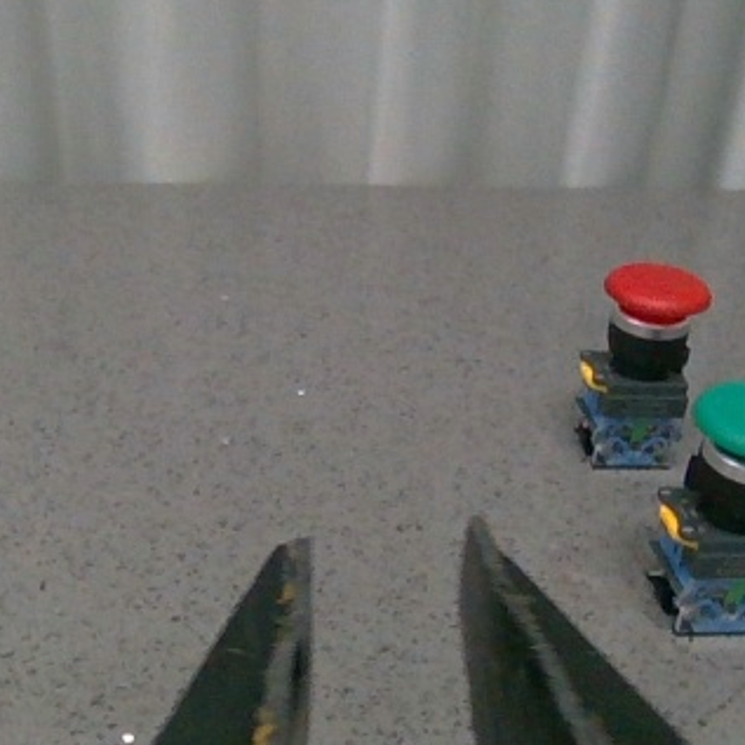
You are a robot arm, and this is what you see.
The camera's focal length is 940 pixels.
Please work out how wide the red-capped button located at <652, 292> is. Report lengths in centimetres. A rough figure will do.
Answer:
4 centimetres, roughly.
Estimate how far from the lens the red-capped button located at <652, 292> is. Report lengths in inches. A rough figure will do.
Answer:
Depth: 14 inches.
